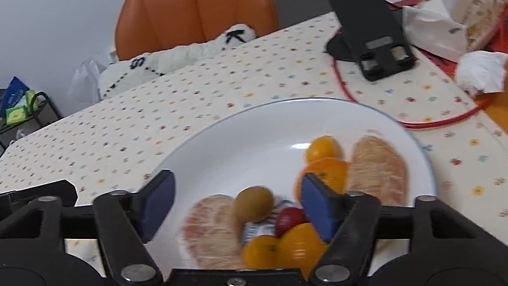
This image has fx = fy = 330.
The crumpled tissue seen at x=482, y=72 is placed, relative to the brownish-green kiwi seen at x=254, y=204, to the right in this shot.
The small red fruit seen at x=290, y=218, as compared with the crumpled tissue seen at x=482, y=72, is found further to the left in the image.
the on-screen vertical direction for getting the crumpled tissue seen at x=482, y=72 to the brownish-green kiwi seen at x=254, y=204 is down
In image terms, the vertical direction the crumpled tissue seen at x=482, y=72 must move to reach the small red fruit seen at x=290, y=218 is down.
